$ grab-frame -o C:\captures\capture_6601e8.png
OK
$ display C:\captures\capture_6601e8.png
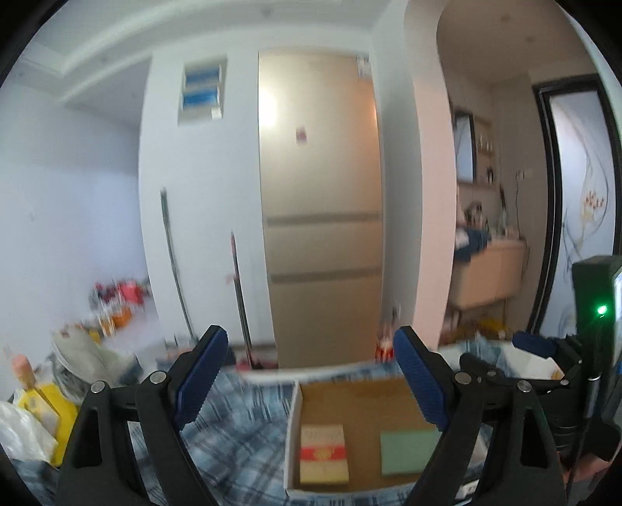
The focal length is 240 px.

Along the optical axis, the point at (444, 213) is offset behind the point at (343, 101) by 0.256 m.
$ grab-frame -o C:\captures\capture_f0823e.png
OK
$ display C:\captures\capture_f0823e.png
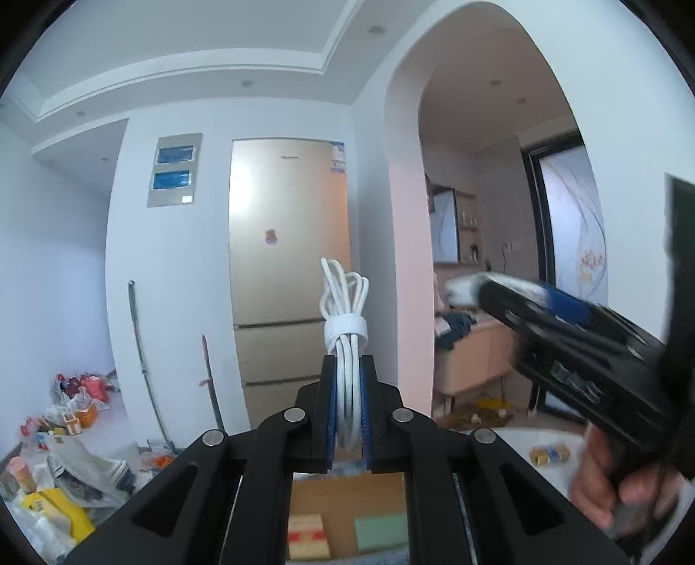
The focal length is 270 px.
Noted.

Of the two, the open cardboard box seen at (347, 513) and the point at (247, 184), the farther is the point at (247, 184).
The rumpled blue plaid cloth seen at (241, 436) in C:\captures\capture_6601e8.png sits 0.260 m from the camera.
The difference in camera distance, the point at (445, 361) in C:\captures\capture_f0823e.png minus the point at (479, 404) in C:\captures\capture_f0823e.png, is -0.513 m.
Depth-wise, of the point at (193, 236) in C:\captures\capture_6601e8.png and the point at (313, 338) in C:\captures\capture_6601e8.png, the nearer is the point at (313, 338) in C:\captures\capture_6601e8.png.
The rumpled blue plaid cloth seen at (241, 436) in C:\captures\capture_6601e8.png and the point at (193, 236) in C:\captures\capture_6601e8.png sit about 1.412 m from each other.
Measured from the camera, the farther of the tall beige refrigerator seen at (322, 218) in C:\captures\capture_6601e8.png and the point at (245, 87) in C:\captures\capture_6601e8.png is the point at (245, 87) in C:\captures\capture_6601e8.png.
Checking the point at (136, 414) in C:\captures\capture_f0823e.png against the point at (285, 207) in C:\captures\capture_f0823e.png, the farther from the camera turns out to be the point at (136, 414) in C:\captures\capture_f0823e.png.
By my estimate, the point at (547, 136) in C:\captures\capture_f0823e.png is 1.362 m from the camera.
